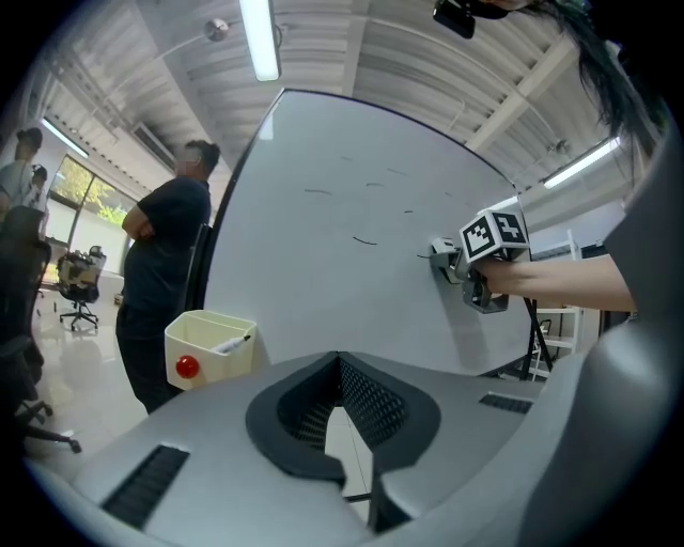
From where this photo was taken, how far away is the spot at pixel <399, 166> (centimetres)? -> 38.8 cm
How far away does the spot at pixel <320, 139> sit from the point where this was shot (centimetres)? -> 35.3 cm
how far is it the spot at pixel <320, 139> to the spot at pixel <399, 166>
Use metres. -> 0.226 m
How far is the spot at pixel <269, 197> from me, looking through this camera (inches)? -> 12.1 in
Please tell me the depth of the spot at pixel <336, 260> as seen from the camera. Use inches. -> 12.5 in
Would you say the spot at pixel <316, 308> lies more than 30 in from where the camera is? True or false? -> False
